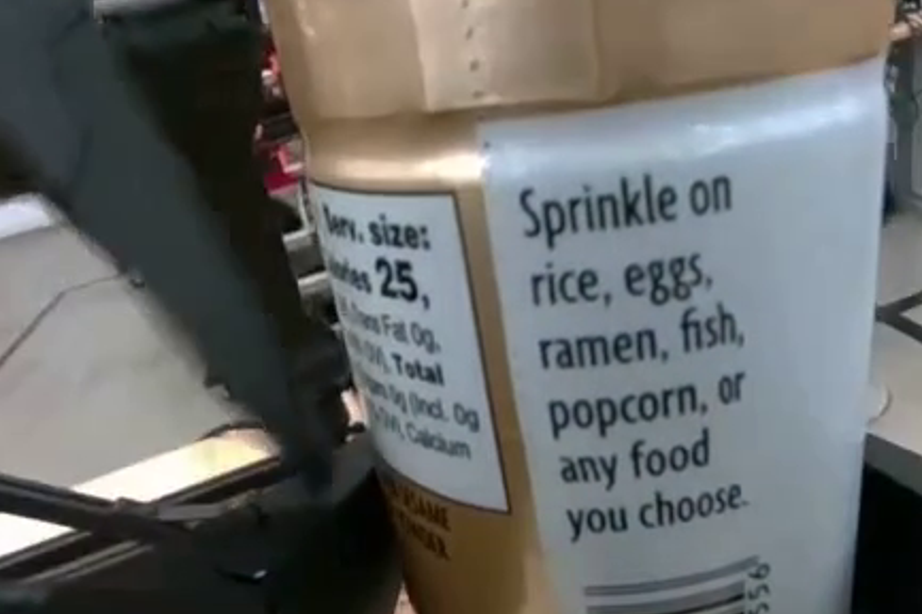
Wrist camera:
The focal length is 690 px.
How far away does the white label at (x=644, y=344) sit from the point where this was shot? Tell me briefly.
Somewhere near 6.0 cm.
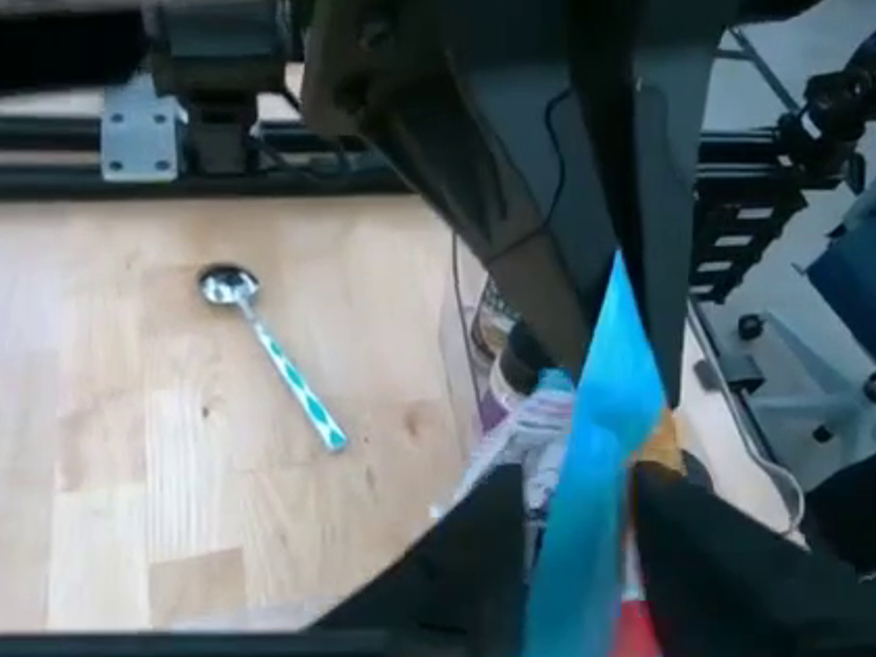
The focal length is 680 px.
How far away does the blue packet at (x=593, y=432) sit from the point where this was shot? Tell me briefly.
Somewhere near 10.5 cm.
